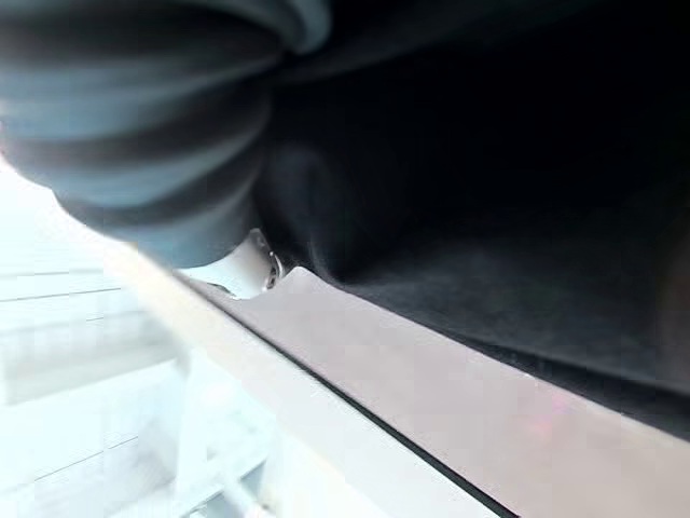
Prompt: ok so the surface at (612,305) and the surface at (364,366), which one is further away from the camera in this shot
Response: The surface at (364,366)

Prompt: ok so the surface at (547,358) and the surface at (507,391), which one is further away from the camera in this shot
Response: The surface at (507,391)

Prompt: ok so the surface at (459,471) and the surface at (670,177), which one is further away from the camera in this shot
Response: The surface at (459,471)

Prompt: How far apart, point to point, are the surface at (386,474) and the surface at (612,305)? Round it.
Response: ~19cm

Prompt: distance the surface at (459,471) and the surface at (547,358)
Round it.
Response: ~14cm

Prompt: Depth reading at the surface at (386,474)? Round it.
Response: ~22cm

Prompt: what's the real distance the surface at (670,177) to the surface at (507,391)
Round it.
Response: ~14cm

